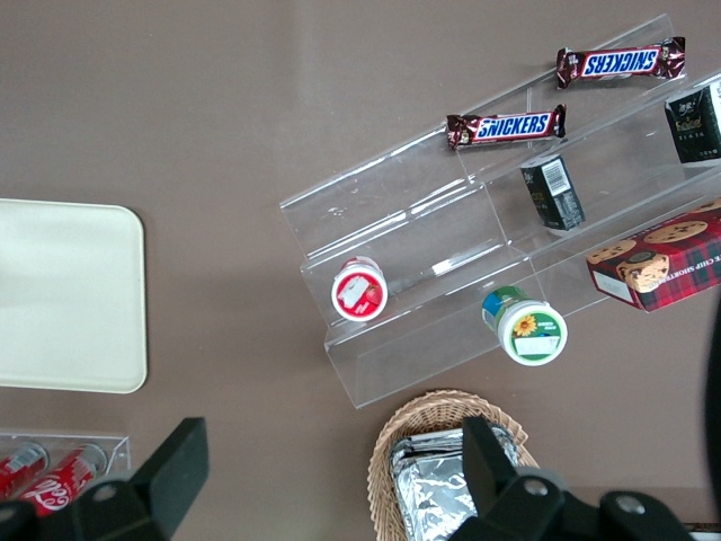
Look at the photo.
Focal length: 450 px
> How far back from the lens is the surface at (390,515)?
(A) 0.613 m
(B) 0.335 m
A
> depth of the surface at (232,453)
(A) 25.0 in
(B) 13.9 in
A
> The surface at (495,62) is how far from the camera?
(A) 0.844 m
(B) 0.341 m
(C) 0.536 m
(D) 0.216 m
C
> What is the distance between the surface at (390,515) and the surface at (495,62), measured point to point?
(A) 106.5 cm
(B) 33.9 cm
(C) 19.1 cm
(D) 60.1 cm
D
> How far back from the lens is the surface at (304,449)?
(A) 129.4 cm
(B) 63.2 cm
B
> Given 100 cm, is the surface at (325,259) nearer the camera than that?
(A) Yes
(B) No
A
